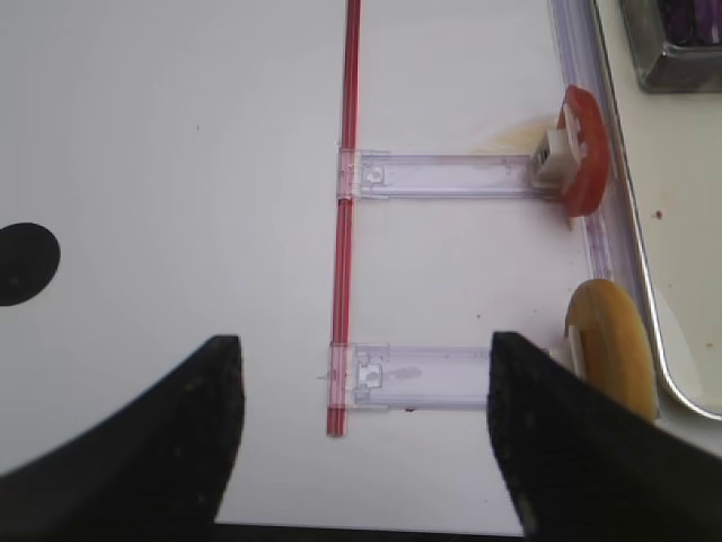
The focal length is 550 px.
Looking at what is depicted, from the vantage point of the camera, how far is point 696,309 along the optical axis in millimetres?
343

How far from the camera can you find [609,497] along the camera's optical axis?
0.067m

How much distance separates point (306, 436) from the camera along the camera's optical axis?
0.326 metres

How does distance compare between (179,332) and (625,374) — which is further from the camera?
(179,332)

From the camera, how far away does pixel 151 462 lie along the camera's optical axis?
7.3 centimetres

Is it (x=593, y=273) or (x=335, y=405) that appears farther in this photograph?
(x=593, y=273)

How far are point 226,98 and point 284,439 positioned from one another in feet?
0.827

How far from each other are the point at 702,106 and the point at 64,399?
47.1cm

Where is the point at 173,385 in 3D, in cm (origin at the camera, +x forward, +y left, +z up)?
(9.2, 3.1, -2.3)

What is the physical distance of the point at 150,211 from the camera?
38.8cm

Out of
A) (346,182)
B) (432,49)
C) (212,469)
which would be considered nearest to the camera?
(212,469)

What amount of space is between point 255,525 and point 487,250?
0.216 metres

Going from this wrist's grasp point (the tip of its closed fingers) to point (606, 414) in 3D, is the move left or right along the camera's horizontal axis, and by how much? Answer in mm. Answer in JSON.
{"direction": "right", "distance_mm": 35}

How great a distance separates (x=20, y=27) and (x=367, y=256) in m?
0.355

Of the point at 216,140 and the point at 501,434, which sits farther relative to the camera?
the point at 216,140

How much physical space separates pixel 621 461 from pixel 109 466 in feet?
0.207

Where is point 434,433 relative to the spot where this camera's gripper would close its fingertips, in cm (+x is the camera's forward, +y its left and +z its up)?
(20.2, -4.1, -8.2)

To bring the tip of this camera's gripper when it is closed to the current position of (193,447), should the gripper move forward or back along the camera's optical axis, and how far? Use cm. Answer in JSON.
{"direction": "back", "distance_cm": 3.1}

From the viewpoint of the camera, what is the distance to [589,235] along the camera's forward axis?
366mm

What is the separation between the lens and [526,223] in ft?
1.219

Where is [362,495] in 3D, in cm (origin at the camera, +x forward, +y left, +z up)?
(31.3, 0.0, -14.1)

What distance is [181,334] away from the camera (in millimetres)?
353

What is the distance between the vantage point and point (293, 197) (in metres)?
0.387

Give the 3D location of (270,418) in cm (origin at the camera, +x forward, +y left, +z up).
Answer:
(33.1, 5.5, -10.3)

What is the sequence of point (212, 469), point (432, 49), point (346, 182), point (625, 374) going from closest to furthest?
1. point (212, 469)
2. point (625, 374)
3. point (346, 182)
4. point (432, 49)

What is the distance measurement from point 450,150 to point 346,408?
7.54 inches

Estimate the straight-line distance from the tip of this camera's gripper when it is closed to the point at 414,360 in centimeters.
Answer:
22.5
